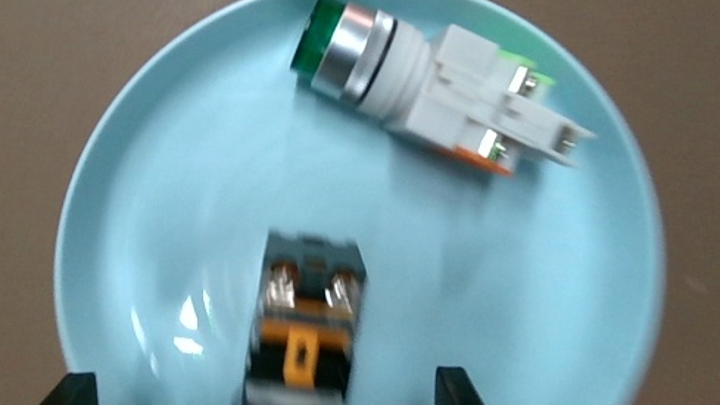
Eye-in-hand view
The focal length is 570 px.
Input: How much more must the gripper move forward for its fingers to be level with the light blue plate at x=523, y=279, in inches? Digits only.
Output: 1.2
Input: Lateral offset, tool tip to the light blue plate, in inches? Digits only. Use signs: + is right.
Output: +3.3
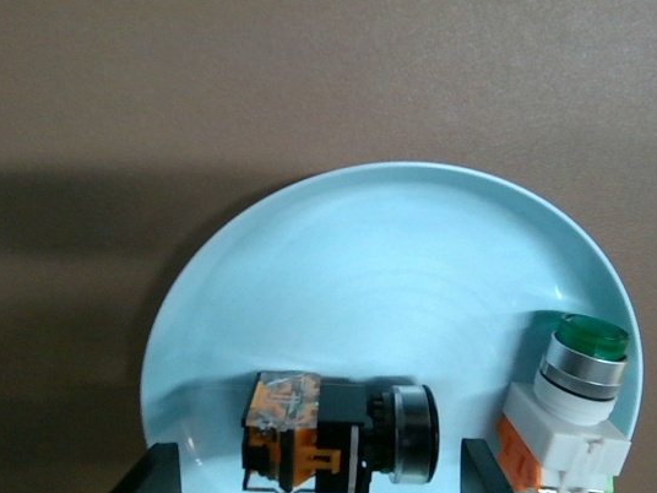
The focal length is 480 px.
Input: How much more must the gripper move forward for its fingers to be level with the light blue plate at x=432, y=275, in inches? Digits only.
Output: 0.8
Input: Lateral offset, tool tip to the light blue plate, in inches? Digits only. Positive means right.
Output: +1.6
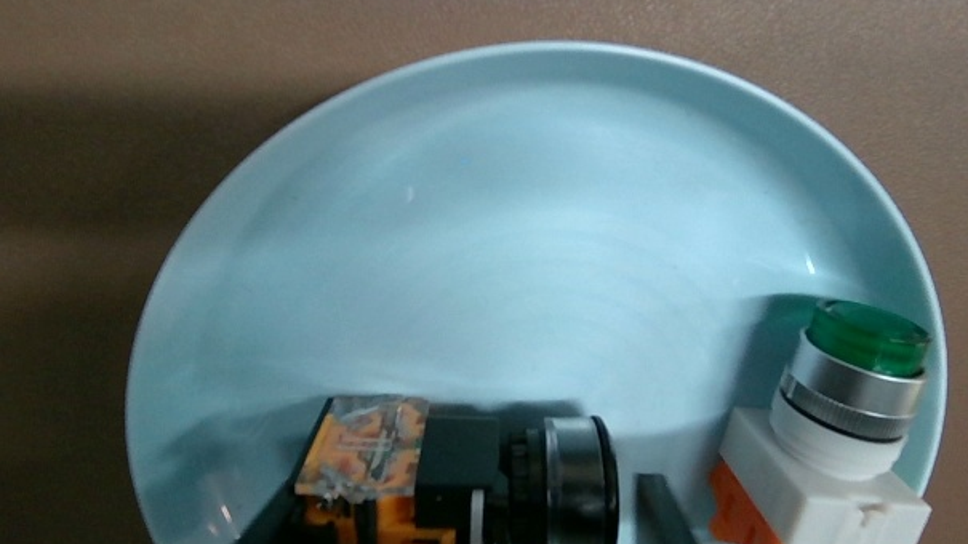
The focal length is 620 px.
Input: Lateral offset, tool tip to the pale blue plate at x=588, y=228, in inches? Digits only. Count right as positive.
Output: +1.0
